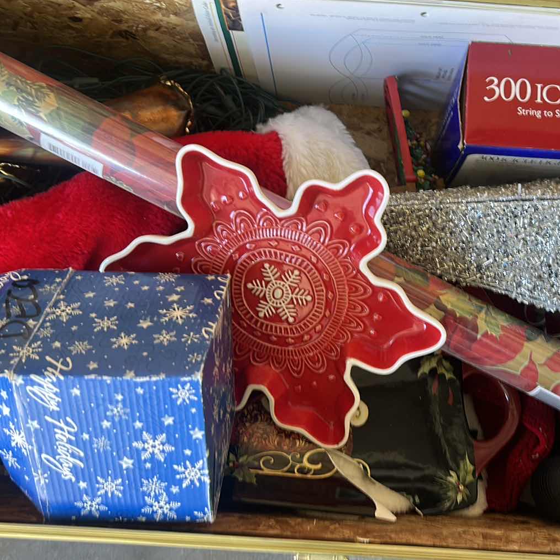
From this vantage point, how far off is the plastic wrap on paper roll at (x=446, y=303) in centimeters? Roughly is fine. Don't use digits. fifty-one centimetres
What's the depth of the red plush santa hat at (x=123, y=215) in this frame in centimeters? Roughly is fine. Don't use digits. fifty-one centimetres
